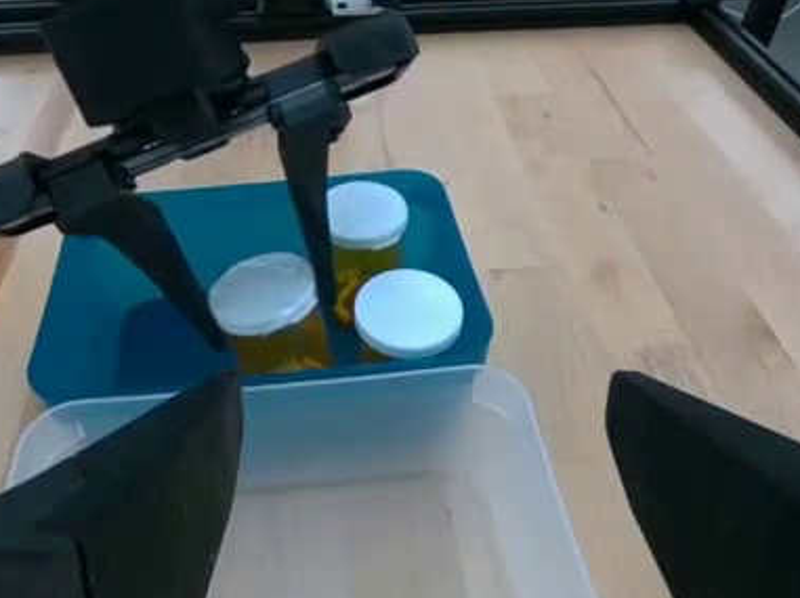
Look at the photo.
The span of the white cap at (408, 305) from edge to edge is 4.4cm.
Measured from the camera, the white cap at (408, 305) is 28.0cm away.
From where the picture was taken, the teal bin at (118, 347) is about 35.3cm away.
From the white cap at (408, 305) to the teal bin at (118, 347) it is 16.5cm.
